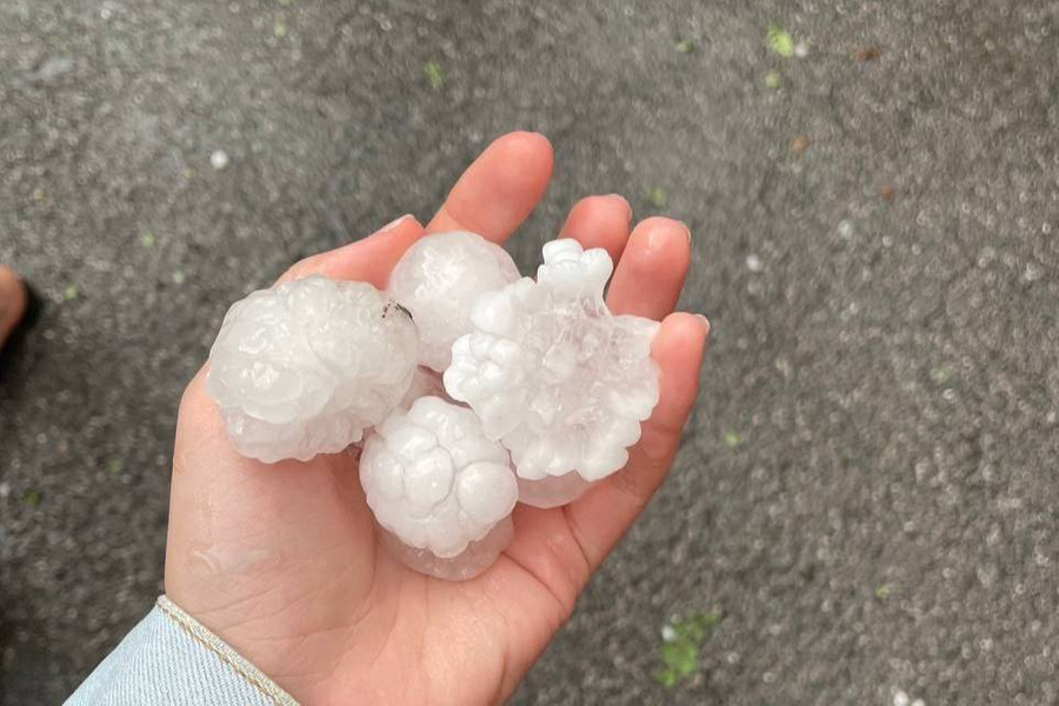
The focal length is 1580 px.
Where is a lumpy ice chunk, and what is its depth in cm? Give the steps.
Pixel: (557, 368)
Opposite edges: (545, 246), (585, 479)
Span in the image = √((585 - 545)² + (479 - 246)²) = 236 px
Real span ≈ 4.3 cm
Distance = focal length · real span / span in the image = 1580 · 4.3 / 236 = 28.8 cm
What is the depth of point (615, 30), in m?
0.41
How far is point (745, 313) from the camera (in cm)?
39.9
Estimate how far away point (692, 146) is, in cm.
40.8
